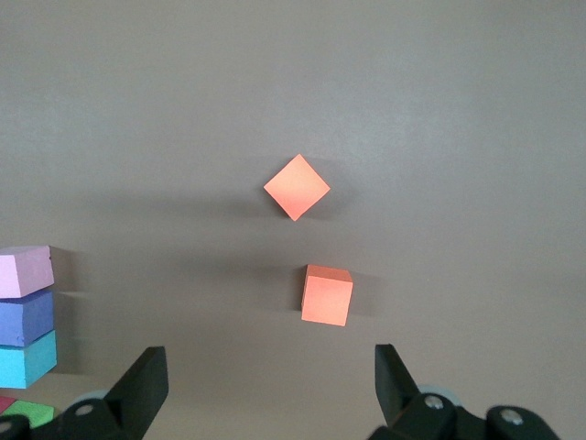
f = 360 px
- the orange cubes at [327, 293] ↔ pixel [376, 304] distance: 10 cm
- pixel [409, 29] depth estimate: 47 cm
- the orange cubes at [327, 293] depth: 46 cm
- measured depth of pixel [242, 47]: 48 cm
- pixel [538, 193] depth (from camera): 49 cm
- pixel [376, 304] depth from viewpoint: 52 cm
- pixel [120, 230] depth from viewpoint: 52 cm
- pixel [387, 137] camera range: 49 cm
